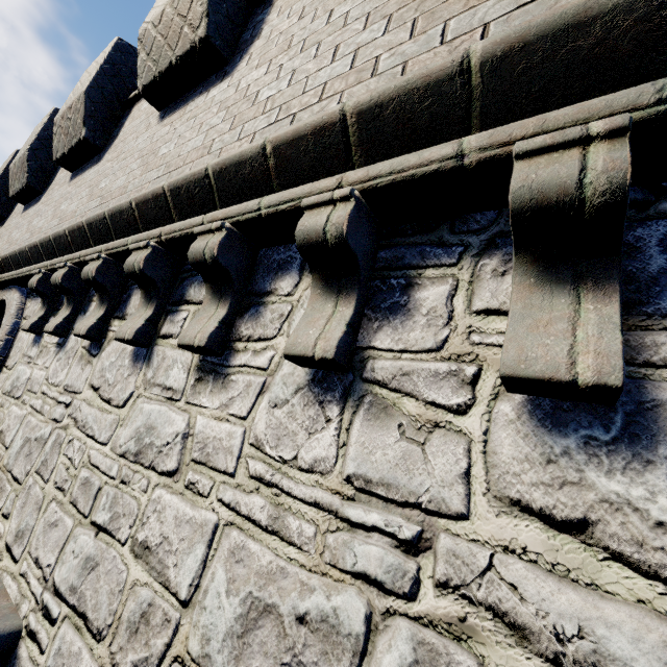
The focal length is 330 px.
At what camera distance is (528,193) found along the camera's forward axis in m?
1.12

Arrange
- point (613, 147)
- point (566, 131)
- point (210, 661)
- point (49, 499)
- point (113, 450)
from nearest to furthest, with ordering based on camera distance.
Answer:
point (613, 147)
point (566, 131)
point (210, 661)
point (113, 450)
point (49, 499)

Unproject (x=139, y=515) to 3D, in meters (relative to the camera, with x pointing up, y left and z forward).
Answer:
(-1.13, 1.21, 2.07)

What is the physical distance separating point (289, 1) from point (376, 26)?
1.66m

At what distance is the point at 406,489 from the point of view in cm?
129

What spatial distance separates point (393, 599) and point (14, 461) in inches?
165

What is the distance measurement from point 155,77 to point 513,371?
15.1ft

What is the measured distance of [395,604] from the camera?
1.17 m

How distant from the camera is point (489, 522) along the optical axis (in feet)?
3.64

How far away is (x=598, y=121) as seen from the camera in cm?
105

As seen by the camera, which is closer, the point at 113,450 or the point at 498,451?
the point at 498,451

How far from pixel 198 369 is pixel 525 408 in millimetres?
1969

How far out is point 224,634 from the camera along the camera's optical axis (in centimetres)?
147

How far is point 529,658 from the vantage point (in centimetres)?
94

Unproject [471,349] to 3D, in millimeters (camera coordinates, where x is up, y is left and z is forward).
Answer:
(-66, -560, 1353)

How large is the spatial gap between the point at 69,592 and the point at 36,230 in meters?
5.75

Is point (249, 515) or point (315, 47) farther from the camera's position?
point (315, 47)

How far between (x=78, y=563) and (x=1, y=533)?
1.52 metres

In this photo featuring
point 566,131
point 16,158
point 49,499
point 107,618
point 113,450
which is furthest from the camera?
point 16,158

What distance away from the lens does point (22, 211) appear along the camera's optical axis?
742 cm

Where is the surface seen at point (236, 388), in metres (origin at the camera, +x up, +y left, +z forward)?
(-0.33, 0.59, 2.03)

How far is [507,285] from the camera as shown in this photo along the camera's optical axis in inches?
54.0

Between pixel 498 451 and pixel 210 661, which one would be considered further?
pixel 210 661
